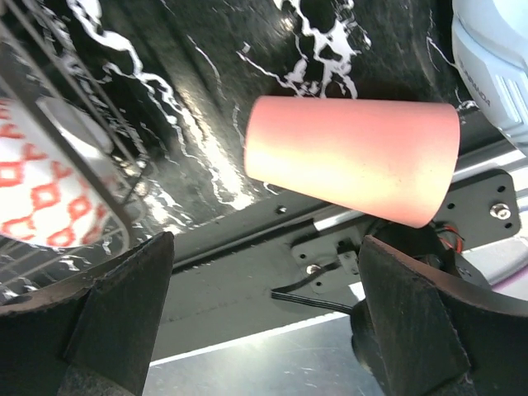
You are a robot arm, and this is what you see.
How far is the fingertip position from the dish rack at 25,261, in mm? -> 369
Where is the salmon-pink cup at 378,158 left-right relative to the gripper fingers, and how far, in mm? Positive means right. -> 69
Distance the end effector must still advance to draw level with the salmon-pink cup at 378,158, in mm? -> 64
